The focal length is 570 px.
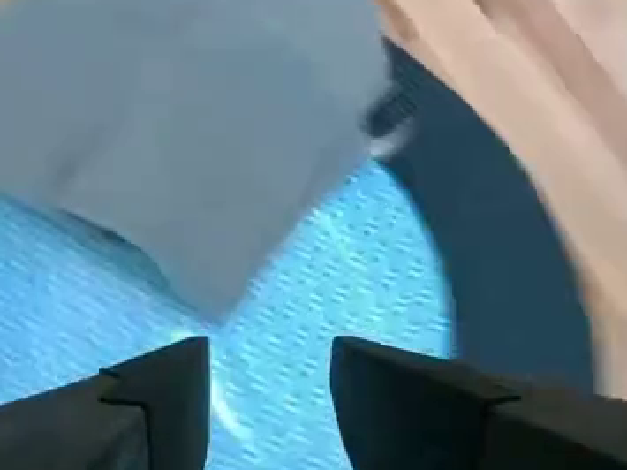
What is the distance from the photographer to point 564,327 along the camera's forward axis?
30.4 cm

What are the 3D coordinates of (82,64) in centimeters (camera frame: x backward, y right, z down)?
(-28.6, -12.0, -8.8)

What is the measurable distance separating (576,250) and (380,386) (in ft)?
0.880

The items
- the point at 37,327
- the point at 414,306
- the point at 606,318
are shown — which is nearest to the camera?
the point at 37,327

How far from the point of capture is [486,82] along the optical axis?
349 mm

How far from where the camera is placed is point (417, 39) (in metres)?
0.348

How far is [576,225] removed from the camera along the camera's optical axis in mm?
330

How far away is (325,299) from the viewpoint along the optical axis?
0.269 metres

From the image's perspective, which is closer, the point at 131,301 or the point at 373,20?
the point at 131,301

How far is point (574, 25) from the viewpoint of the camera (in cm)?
37.8

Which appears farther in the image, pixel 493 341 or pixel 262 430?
pixel 493 341

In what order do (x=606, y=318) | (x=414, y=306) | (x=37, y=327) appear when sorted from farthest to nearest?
1. (x=606, y=318)
2. (x=414, y=306)
3. (x=37, y=327)

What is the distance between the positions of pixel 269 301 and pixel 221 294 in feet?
0.078

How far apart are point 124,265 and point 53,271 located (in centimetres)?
3.1

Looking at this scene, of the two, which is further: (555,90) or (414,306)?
(555,90)

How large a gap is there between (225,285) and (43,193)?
94 mm

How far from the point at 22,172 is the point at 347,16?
0.608 feet

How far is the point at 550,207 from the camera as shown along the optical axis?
33.0 cm

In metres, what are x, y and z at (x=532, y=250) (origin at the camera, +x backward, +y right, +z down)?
(-0.315, 0.110, 0.009)

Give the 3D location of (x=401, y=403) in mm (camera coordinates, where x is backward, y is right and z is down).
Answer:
(-83, 12, 24)

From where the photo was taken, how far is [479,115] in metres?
0.338

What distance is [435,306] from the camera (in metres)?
0.272

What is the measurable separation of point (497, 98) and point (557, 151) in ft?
0.144
